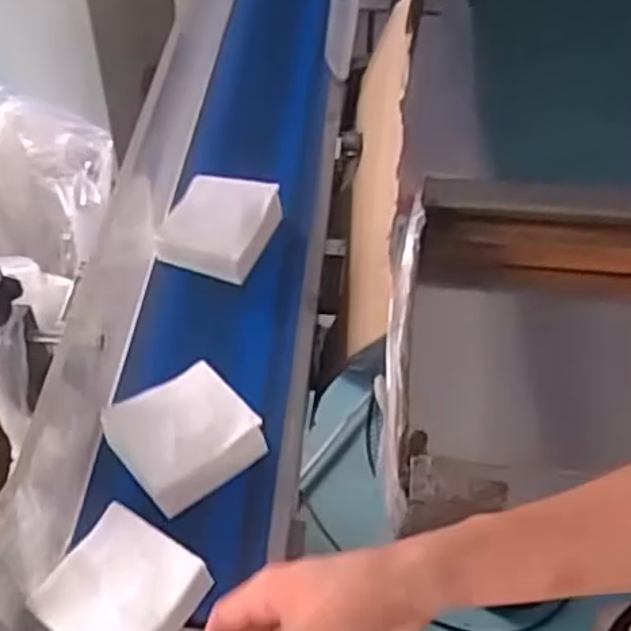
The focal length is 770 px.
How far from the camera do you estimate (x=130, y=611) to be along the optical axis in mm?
473

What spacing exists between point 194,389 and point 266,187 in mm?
230

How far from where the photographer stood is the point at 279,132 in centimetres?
145.6

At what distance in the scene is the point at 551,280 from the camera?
0.701m

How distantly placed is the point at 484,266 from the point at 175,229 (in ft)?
0.884

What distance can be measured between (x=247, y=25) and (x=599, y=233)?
2.438ft

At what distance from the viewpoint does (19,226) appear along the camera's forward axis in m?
1.007

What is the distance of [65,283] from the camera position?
919 mm

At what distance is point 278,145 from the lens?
4.826ft

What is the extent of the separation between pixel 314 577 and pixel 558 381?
0.403 m

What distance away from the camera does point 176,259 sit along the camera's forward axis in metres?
0.721

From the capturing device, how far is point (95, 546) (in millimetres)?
503

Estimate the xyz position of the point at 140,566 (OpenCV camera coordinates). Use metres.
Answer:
(-0.119, 0.170, 0.491)

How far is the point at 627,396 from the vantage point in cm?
73.8

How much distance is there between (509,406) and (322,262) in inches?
8.78

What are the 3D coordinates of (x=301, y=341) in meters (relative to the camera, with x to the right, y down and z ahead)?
(-0.017, 0.027, 0.711)

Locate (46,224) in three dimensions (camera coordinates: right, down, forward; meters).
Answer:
(-0.361, -0.119, 1.011)
